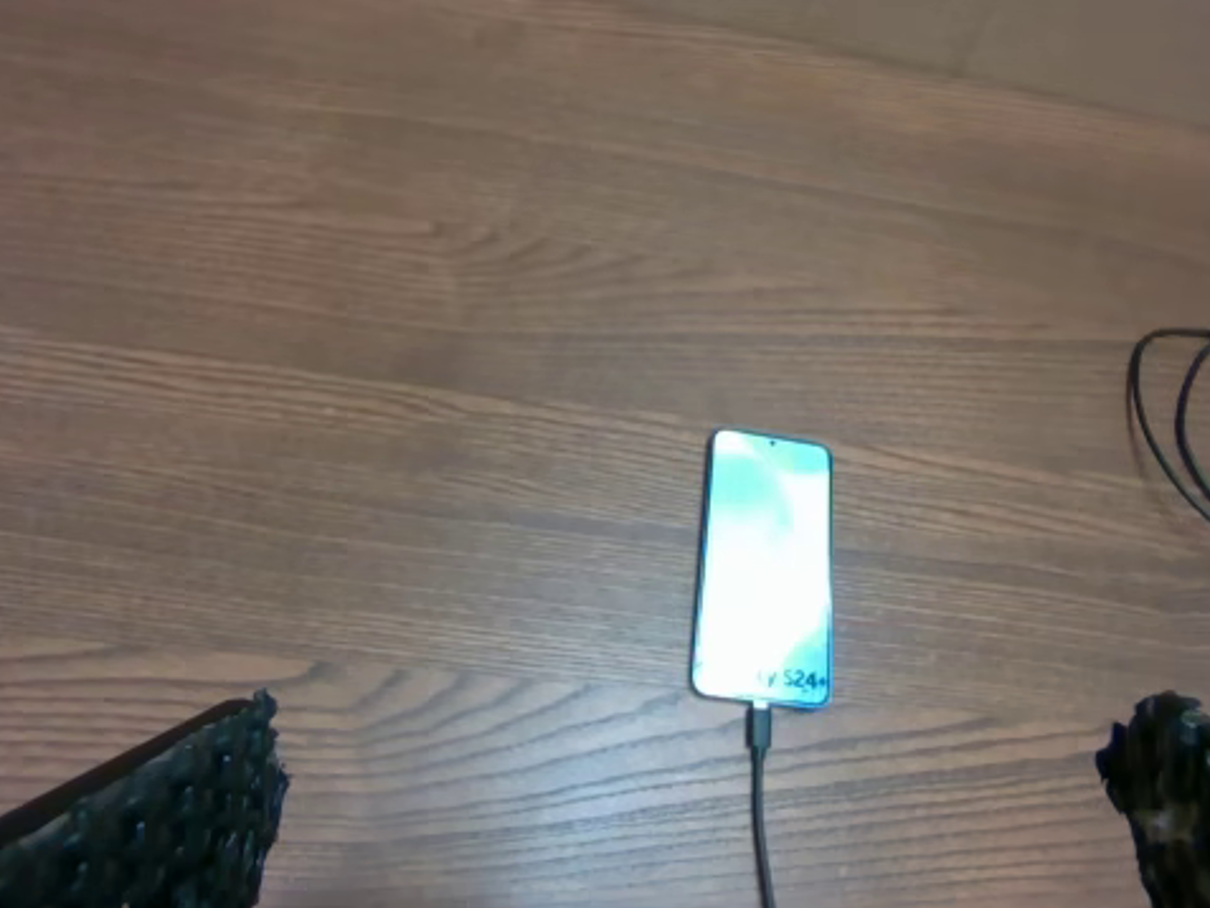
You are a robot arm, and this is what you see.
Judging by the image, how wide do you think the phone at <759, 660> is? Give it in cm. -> 7.5 cm.
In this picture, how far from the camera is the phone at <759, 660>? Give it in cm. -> 44.4 cm.
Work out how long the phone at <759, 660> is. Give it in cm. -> 15.6 cm.
